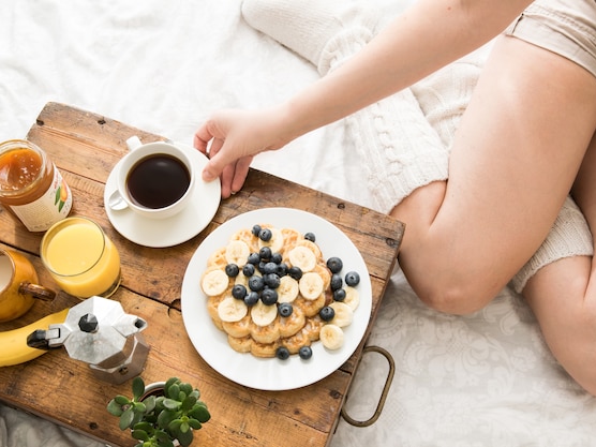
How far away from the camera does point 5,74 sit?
1652 millimetres

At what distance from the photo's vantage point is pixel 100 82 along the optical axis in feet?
5.42

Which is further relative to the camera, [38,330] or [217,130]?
[217,130]

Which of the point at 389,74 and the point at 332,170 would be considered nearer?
the point at 389,74

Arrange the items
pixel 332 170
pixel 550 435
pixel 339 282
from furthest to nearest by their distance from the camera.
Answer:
pixel 332 170
pixel 550 435
pixel 339 282

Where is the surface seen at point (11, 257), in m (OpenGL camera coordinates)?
(-0.49, -0.06, -1.02)

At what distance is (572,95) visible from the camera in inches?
47.3

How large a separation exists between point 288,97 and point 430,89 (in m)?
0.37

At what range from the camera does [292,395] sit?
3.42ft

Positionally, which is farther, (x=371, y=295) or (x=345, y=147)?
(x=345, y=147)

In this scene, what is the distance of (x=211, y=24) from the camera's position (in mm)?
1712

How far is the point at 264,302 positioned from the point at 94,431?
0.36m

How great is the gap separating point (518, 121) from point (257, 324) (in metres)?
0.66

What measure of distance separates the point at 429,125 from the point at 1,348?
3.30ft

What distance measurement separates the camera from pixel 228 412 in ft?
3.38

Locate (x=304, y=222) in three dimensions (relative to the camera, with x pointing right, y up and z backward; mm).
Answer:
(13, 2, -1139)

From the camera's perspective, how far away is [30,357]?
41.2 inches

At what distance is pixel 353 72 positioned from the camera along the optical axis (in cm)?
115

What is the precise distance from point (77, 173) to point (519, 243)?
912mm

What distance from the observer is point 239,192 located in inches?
47.5

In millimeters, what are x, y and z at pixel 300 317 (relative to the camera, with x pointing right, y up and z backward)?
(5, -164, -1047)

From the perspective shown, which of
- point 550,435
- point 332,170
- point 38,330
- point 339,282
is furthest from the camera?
point 332,170

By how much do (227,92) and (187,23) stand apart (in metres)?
0.27
